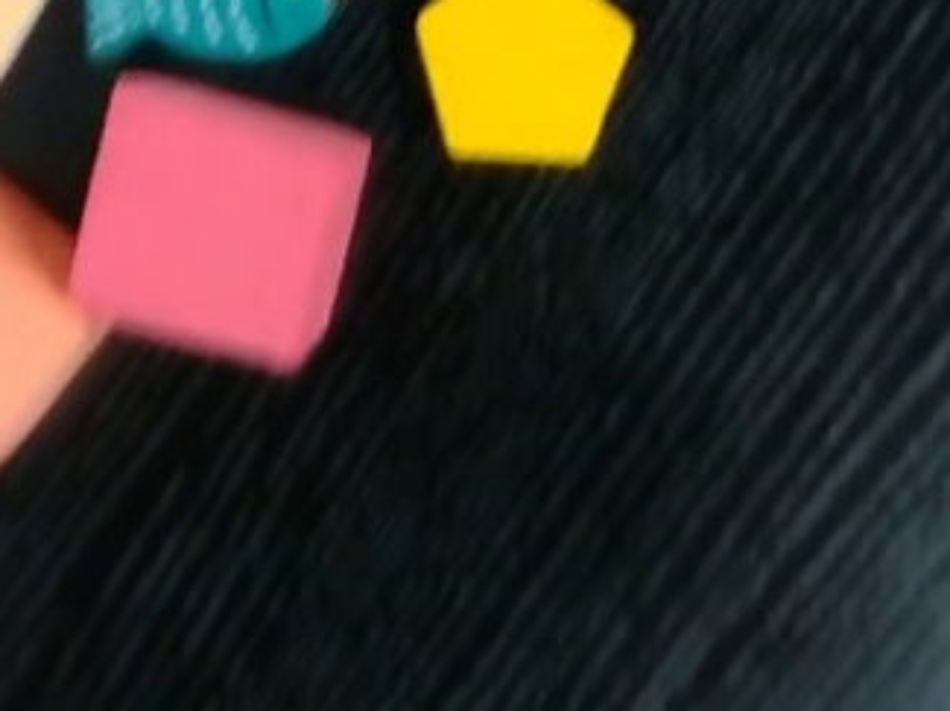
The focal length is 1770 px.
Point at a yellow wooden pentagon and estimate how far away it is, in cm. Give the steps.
Location: (524, 54)
Endpoints: (418, 47), (628, 58)
Size in the image = sqrt((628 - 418)^2 + (58 - 47)^2) = 210 px
Physical size ≈ 3.2 cm
Distance = focal length * physical size / size in the image = 1770 * 3.2 / 210 = 27.0 cm
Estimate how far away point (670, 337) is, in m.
0.28
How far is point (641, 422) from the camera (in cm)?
28.2
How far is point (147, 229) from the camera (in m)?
0.27
